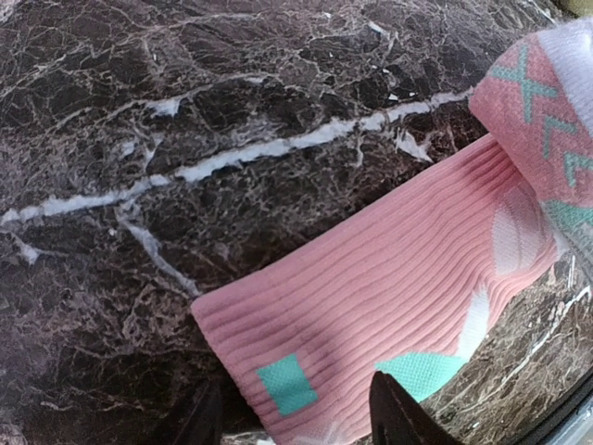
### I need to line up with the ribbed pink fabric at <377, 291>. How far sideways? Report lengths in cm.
Right 2.9 cm.

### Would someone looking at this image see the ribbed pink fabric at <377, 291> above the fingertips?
Yes.

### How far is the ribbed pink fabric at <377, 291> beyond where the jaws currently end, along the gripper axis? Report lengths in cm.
2.6 cm.

